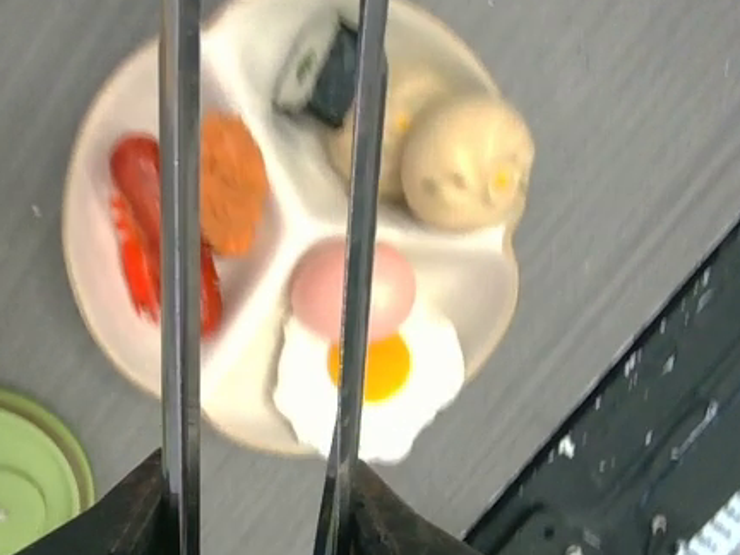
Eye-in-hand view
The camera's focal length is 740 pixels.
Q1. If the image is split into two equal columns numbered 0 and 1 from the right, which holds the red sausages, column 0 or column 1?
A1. column 1

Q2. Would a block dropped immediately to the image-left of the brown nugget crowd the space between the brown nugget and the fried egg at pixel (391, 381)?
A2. no

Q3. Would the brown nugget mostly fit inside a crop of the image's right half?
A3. no

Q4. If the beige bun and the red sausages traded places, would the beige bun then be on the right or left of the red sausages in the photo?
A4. left

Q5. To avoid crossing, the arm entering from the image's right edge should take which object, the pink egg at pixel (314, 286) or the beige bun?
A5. the beige bun

